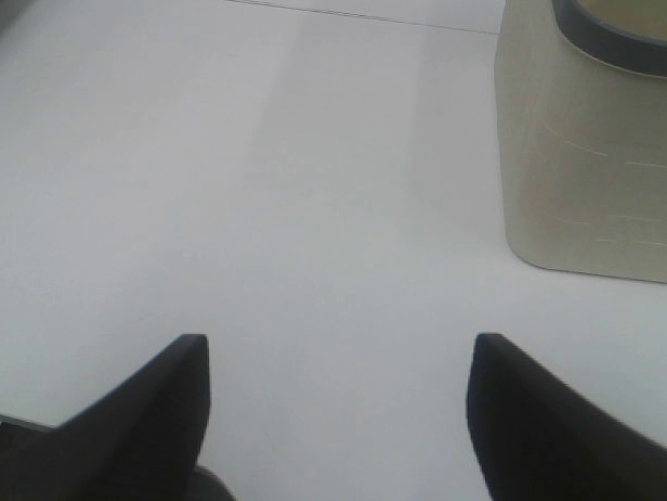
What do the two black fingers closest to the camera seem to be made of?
They seem to be made of black plastic or rubber, though they're too blurry to be certain.
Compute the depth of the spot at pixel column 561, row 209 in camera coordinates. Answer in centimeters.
37.4 cm
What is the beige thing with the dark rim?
It looks like a beige container, such as a bin or tub, with a dark band around its rim.
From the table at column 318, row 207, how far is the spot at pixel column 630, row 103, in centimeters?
25.2 cm
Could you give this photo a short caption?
Gripper over a mostly bare white surface
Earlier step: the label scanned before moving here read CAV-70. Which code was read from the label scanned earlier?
CAV-70
